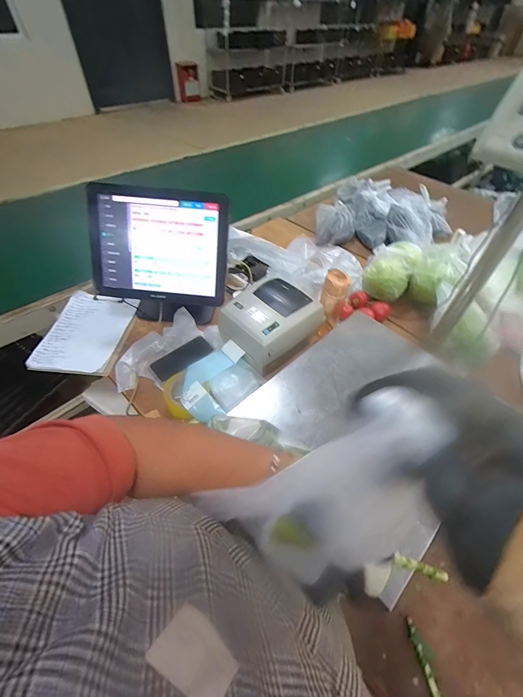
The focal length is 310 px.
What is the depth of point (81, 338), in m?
0.758
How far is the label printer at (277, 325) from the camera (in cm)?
80.2
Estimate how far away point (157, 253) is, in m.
0.686
